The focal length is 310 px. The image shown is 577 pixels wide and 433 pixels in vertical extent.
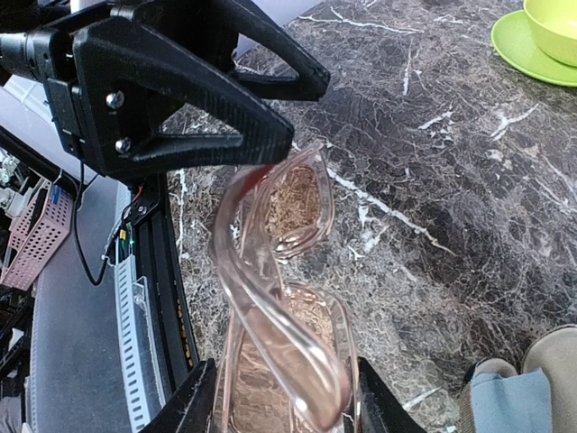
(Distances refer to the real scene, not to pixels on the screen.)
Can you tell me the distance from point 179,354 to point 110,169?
236mm

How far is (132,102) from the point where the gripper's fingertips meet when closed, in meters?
0.111

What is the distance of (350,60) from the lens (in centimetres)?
37.4

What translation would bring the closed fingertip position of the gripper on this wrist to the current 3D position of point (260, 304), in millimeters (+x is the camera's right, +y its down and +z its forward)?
(-7, -23, 6)

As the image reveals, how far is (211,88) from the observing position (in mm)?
91

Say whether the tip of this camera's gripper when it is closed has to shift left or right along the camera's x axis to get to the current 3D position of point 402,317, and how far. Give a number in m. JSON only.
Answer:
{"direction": "right", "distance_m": 0.088}

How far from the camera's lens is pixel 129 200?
0.488 meters

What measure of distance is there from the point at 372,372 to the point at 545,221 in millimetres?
201

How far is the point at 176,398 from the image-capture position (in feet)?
0.221

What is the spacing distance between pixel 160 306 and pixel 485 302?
332 mm

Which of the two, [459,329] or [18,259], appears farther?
[18,259]

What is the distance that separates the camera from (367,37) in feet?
1.252

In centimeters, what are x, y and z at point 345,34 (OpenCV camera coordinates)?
(10.1, -28.0, 41.2)

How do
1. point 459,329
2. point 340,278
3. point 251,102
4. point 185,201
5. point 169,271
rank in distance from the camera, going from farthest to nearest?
point 185,201 → point 169,271 → point 340,278 → point 459,329 → point 251,102

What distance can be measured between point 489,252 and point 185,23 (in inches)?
9.46

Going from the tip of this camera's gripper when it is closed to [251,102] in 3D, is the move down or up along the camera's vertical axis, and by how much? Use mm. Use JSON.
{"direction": "up", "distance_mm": 89}

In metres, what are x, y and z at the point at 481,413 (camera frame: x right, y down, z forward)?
(0.114, 0.111, 0.124)

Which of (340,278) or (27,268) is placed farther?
(27,268)

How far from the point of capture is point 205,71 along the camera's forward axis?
0.090 m

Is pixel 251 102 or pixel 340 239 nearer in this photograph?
pixel 251 102

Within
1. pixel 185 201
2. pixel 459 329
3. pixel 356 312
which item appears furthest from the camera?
pixel 185 201

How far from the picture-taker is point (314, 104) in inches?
14.37

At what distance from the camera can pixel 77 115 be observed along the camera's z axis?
0.101 meters

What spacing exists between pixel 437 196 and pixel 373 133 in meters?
0.099

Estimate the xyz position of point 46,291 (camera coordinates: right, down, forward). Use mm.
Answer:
(-525, 167, 544)

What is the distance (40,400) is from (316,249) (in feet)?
1.907

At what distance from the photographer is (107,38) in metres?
0.078
